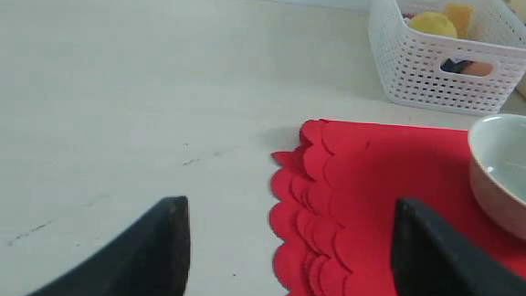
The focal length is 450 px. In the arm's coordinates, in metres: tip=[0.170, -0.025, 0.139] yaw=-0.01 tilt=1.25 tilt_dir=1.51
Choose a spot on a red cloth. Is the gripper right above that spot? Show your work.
Red cloth: pixel (338, 186)
Going straight down, the gripper lands: below the picture
Gap right in the picture: about 0.063 m
Gap up in the picture: about 0.173 m
Picture right, in the arm's axes = (cos(yaw), sin(yaw)) = (cos(-0.01), sin(-0.01)) = (1.000, -0.010)
Picture up, in the arm's axes = (-sin(yaw), cos(yaw)) = (0.010, 1.000)
Move = gap right * picture right + gap up * picture up = 0.063 * (1.000, -0.010) + 0.173 * (0.010, 1.000) = (0.065, 0.172) m
Goal = tip + move = (0.170, -0.025) + (0.065, 0.172) = (0.235, 0.147) m
Length of the move = sqrt(0.065^2 + 0.172^2) = 0.184 m
Lined up (within 0.02 m)? 0.184 >= 0.02, so no
